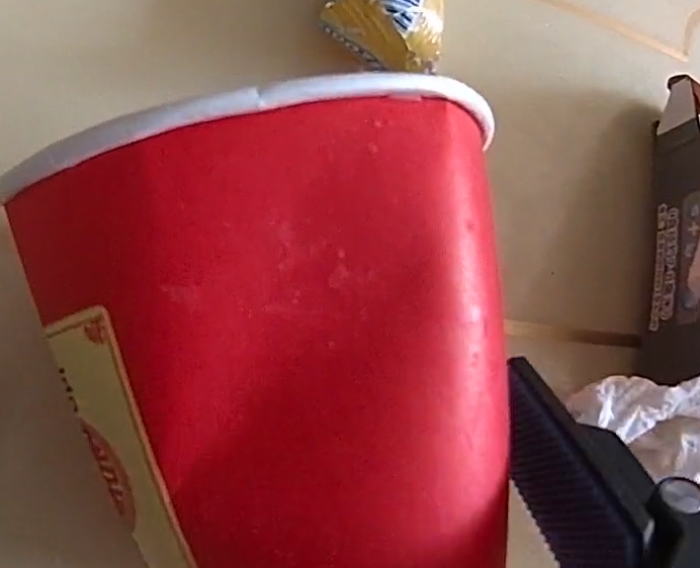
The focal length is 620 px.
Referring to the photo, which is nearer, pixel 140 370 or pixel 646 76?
pixel 140 370

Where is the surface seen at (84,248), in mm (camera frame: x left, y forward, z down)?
(34, 74, -4)

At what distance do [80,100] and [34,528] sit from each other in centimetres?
9.4

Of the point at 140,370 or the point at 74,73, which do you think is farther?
the point at 74,73

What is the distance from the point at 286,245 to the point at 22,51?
0.093m

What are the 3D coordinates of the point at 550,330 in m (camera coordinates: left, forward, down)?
(-0.051, 0.153, 0.013)

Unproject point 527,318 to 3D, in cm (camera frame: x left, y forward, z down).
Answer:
(-4.5, 15.2, 0.9)

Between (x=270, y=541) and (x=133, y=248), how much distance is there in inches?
1.61

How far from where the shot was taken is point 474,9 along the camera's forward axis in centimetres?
16.3

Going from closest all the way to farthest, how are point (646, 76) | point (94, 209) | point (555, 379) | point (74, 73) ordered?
point (94, 209) < point (74, 73) < point (555, 379) < point (646, 76)

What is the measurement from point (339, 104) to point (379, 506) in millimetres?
52

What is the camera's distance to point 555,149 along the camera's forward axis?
16.3cm

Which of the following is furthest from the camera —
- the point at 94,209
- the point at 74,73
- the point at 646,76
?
the point at 646,76

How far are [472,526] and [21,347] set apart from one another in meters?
0.091

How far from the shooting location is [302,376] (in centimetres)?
7.6

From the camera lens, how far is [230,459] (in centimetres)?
7.4

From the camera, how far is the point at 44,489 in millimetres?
111

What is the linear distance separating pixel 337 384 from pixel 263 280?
0.016 meters

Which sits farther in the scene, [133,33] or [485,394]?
[133,33]

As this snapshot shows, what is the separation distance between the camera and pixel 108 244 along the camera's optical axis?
0.241 ft

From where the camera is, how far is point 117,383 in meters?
0.074

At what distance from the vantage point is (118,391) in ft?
0.245

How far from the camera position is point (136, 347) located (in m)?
0.074
